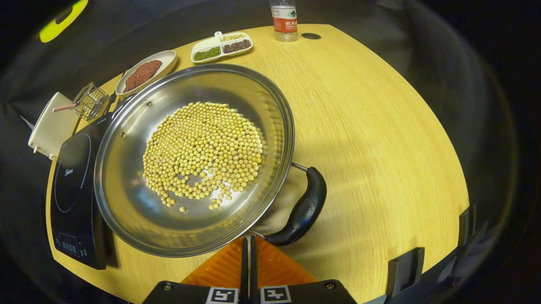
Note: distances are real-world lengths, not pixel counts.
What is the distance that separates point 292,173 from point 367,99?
0.213 m

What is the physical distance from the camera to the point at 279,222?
19.2 centimetres

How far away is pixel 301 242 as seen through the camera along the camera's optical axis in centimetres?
18.1

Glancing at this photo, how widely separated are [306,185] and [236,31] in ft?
1.921

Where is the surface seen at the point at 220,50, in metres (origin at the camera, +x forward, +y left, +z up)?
(0.374, 0.115, 0.300)

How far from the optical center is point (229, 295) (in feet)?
0.176

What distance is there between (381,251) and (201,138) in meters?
0.292

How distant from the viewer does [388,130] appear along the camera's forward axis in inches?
9.59

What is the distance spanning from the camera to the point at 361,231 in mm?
179

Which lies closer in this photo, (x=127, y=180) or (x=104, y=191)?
(x=104, y=191)

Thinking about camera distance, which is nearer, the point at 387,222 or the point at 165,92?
the point at 387,222

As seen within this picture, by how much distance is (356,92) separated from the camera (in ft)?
0.933

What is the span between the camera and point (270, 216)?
0.196 m

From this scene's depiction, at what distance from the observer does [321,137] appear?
245 mm

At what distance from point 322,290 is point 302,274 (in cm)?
2.5

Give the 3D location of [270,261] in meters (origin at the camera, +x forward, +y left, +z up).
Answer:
(0.095, -0.003, -0.079)

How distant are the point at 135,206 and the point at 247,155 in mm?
164

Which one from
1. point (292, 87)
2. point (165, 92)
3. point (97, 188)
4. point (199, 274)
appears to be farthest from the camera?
point (292, 87)

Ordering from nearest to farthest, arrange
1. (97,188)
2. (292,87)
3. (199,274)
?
(199,274) < (97,188) < (292,87)

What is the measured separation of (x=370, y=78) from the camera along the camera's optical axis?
0.994 ft

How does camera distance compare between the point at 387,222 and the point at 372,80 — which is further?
the point at 372,80

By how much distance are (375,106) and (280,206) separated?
249 mm

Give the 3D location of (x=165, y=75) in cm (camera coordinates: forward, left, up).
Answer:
(34.9, 25.0, 22.6)
